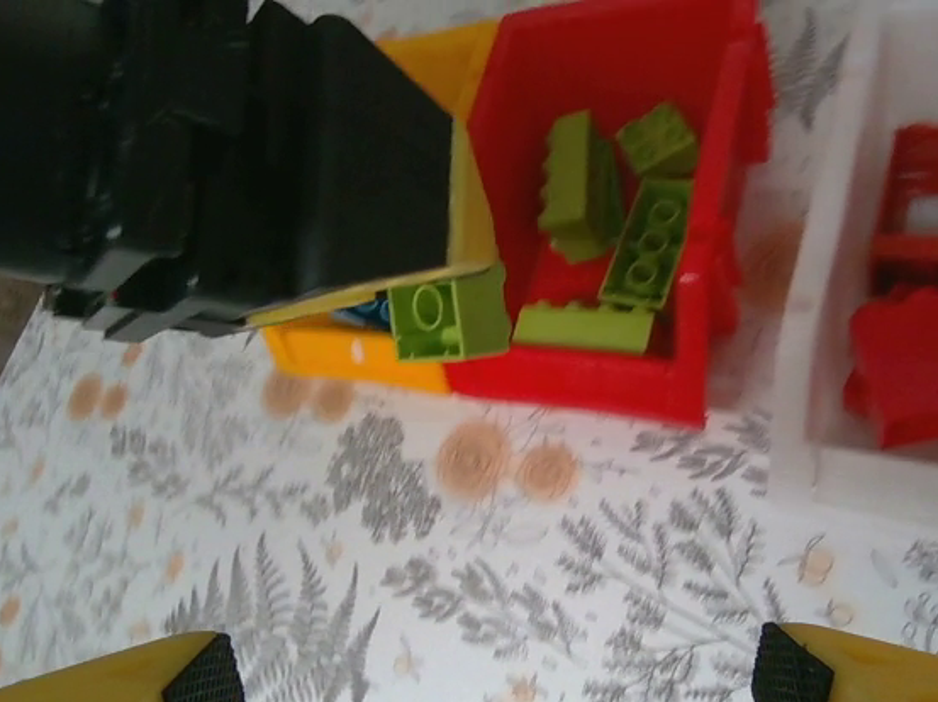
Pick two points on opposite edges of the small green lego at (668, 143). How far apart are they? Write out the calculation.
Actual size ~ 3.2 cm
Edges: (631, 165), (691, 130)
Apparent size = sqrt((691 - 631)**2 + (165 - 130)**2) = 69 px
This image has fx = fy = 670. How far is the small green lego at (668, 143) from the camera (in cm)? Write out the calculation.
Distance = focal length * actual size / apparent size = 670 * 3.2 / 69 = 31.1 cm
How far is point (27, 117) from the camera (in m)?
0.11
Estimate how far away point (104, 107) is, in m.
0.12
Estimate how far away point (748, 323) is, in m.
0.29
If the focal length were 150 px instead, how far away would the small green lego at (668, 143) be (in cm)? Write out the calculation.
Distance = focal length * actual size / apparent size = 150 * 3.2 / 69 = 7.0 cm
